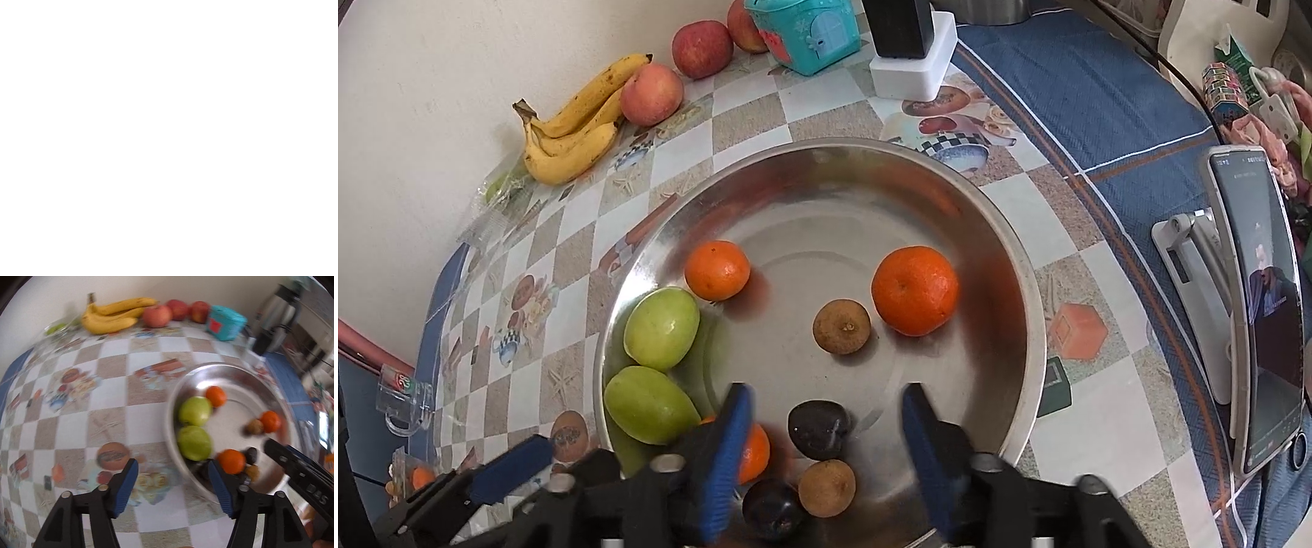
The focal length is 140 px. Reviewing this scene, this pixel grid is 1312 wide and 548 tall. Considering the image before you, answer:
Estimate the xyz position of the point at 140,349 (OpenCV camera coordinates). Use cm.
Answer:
(-5.7, -13.3, 26.5)

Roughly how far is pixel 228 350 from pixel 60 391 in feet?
1.308

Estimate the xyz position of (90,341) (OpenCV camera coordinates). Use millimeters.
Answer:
(-198, -187, 281)

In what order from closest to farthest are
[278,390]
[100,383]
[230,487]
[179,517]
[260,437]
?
[230,487] < [179,517] < [260,437] < [100,383] < [278,390]

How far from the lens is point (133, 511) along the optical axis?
0.137 metres

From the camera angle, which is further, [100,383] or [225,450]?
[100,383]

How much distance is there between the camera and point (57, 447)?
0.540 ft

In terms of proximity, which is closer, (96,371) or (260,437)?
(260,437)

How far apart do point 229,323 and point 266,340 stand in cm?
10.0

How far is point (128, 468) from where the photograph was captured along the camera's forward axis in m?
0.092

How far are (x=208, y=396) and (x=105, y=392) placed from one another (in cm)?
16.7

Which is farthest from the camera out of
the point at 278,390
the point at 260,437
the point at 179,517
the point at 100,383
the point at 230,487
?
the point at 278,390

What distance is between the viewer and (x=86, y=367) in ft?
0.785

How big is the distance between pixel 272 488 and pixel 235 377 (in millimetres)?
202

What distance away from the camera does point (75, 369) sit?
237 millimetres

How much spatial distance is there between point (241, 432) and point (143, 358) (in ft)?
0.737

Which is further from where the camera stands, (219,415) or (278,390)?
(278,390)

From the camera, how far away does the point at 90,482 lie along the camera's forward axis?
14.7 centimetres

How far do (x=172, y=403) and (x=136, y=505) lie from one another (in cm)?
14.2

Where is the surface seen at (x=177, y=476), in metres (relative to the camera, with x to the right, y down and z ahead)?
(0.013, 0.083, 0.163)

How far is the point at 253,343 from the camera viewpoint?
0.252m

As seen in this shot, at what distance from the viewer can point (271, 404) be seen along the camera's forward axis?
0.684 ft

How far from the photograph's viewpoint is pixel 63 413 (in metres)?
0.193
